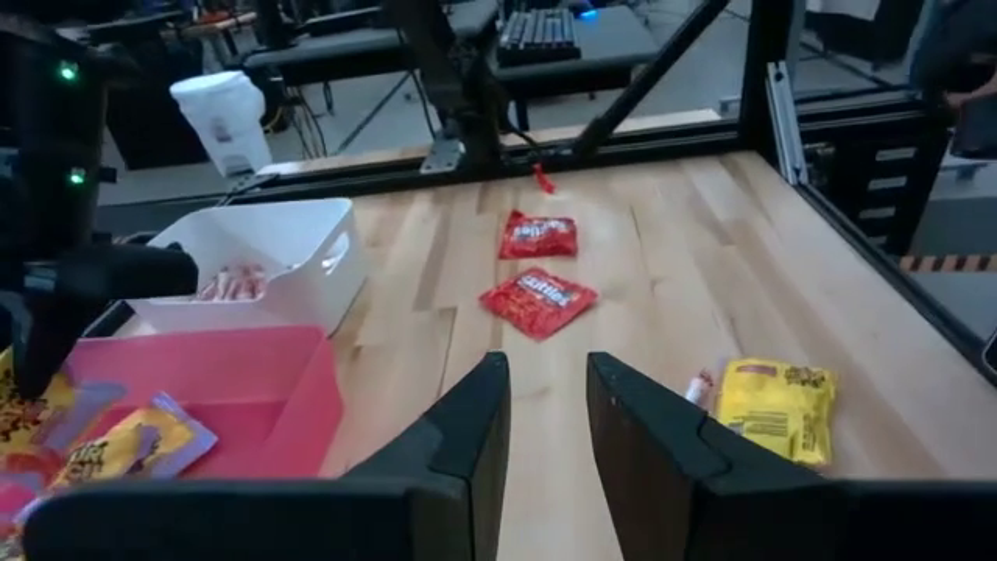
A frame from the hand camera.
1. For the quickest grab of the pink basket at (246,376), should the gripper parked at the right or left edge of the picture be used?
left
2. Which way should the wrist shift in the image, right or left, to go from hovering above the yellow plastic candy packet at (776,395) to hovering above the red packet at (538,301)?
left
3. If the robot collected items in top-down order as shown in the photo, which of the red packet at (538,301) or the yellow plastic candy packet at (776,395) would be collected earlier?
the red packet
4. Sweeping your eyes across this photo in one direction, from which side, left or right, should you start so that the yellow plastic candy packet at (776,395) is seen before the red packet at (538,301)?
right
